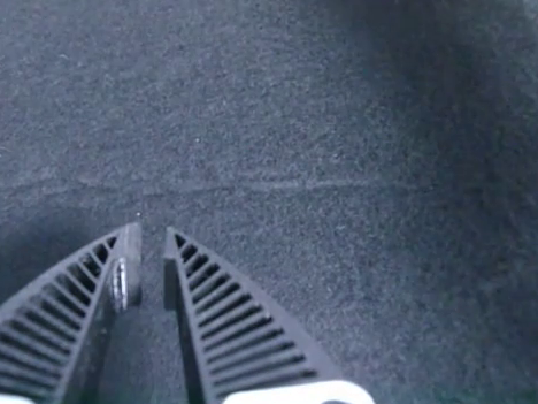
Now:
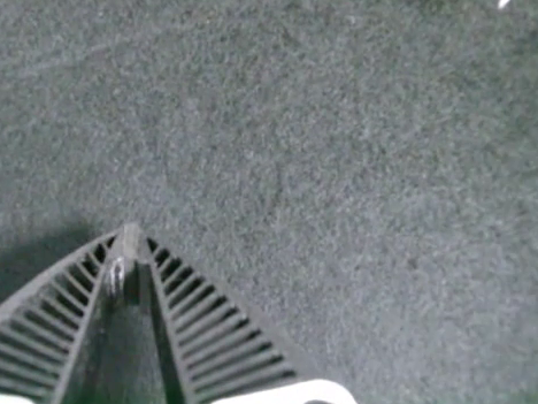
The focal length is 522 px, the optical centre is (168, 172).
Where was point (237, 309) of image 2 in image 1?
on the gripper
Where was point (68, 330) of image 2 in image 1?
on the gripper
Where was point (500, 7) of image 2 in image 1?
out of view
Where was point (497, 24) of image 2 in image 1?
out of view
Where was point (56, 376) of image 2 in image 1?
on the gripper
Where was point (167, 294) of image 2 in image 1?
on the gripper
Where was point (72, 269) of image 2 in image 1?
on the gripper
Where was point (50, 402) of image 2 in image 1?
on the gripper
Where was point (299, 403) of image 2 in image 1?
on the gripper
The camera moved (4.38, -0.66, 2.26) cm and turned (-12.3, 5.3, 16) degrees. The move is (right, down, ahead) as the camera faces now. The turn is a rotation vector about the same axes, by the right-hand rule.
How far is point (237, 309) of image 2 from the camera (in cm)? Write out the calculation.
Same point in image 1: it moves with the camera, so can't triangulate
Depth ≈ 9.7 cm
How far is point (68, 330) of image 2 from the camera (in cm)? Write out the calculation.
Same point in image 1: it moves with the camera, so can't triangulate
Depth ≈ 9.4 cm
